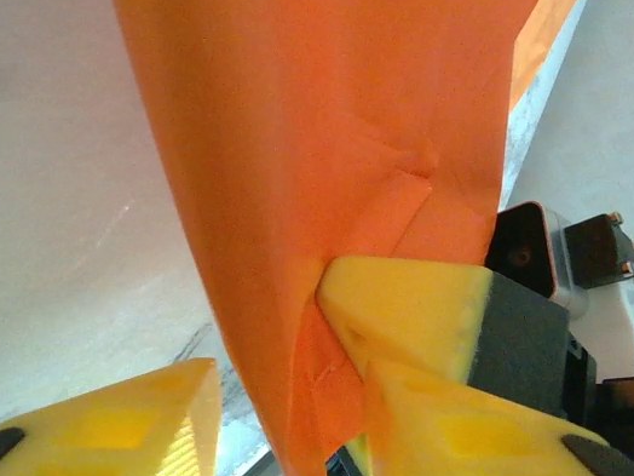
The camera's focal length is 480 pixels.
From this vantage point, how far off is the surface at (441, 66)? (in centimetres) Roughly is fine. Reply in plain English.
Estimated at 15 cm.
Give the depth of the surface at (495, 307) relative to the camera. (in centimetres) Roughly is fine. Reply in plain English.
Depth: 11 cm.
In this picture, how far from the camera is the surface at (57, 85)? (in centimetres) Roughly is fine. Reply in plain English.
Depth: 8 cm.
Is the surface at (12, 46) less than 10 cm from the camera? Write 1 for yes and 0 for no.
1
